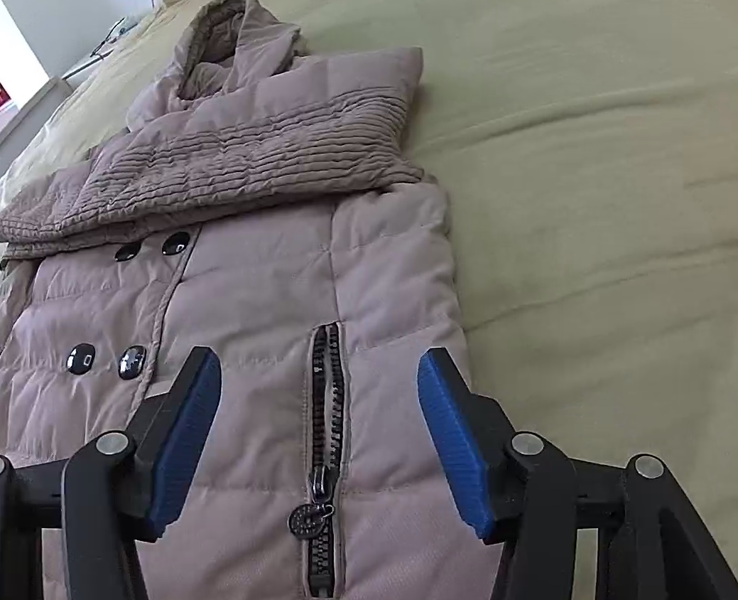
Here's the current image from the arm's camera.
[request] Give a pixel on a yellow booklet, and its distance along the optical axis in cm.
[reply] not in view
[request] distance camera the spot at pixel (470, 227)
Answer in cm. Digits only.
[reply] 28.7
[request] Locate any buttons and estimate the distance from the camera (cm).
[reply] (82, 359), 28.7 centimeters
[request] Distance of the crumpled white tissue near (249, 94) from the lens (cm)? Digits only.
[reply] no crumpled white tissue in this image
